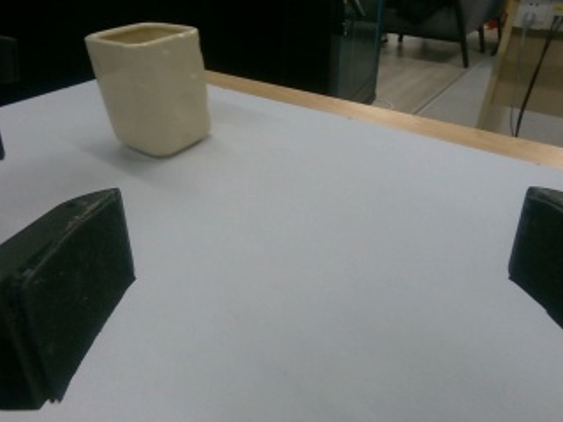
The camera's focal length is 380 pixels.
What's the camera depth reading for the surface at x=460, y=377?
7 inches.
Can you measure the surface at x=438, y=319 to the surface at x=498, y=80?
57 inches.
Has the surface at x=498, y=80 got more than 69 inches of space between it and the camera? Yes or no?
No.
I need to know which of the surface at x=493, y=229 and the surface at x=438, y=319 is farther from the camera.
The surface at x=493, y=229.
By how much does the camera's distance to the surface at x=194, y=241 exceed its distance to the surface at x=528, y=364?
4 inches.
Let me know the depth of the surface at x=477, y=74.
109 inches.
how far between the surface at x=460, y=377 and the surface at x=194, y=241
7 inches.
